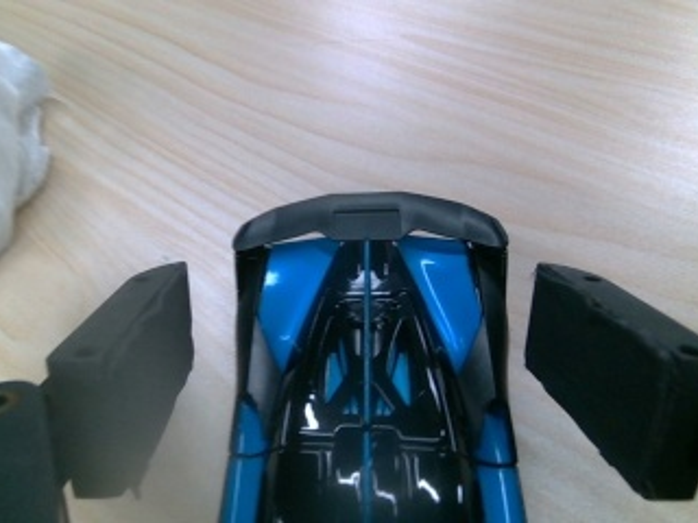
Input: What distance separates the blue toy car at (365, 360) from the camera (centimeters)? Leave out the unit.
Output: 8.7
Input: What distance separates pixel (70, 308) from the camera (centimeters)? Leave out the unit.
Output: 15.0
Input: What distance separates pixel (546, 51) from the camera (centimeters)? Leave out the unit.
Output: 20.0
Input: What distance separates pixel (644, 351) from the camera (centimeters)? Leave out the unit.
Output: 7.1
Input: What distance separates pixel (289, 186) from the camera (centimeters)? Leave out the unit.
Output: 17.1
